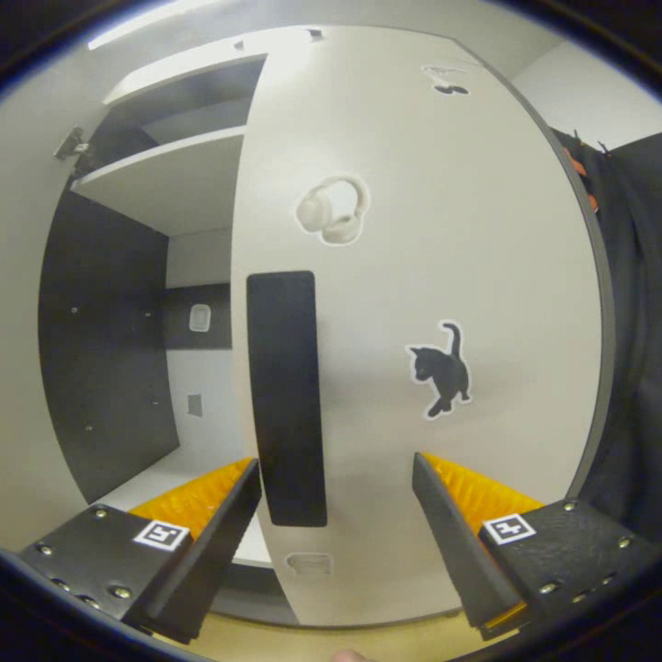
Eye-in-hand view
To grasp the black handle seen at (286, 395), what opening width is needed?
A. 0.032 metres
B. 0.021 metres
A
Which is nearer to us in this shot, the white shelf seen at (175, 184) or the black handle seen at (286, 395)?
A. the black handle
B. the white shelf
A
Roughly how far is the white shelf seen at (175, 184) from the black handle seen at (286, 395) in the actual scene?
A. 0.355 metres
B. 0.516 metres
A
